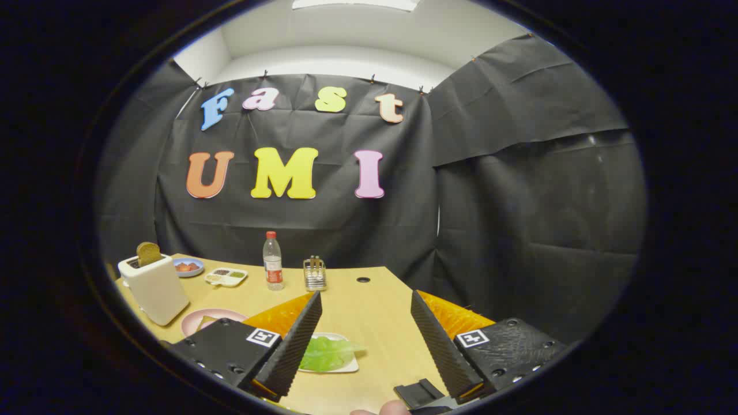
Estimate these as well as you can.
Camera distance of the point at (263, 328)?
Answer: 7 cm
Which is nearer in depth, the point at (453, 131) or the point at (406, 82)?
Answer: the point at (453, 131)
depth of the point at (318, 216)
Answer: 97 cm
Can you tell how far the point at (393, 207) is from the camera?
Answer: 109 cm
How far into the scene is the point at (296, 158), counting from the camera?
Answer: 94 cm
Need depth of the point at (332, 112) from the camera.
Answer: 99 cm
